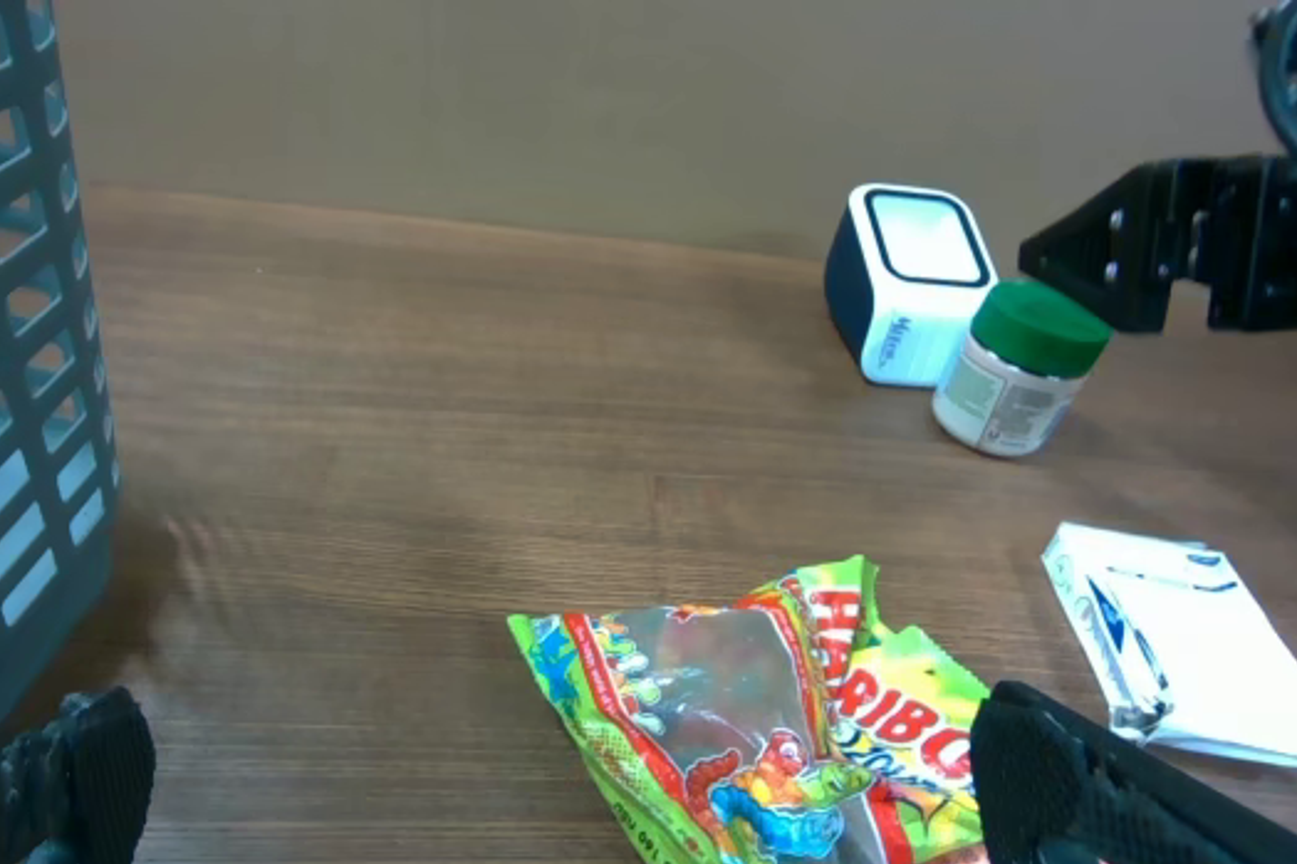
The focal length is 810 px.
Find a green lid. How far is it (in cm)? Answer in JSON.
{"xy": [1035, 325], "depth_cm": 42.3}
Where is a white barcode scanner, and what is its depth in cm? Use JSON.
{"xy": [907, 276], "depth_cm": 49.0}
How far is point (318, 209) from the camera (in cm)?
60.6
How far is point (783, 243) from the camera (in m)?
0.636
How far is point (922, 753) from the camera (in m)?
0.271
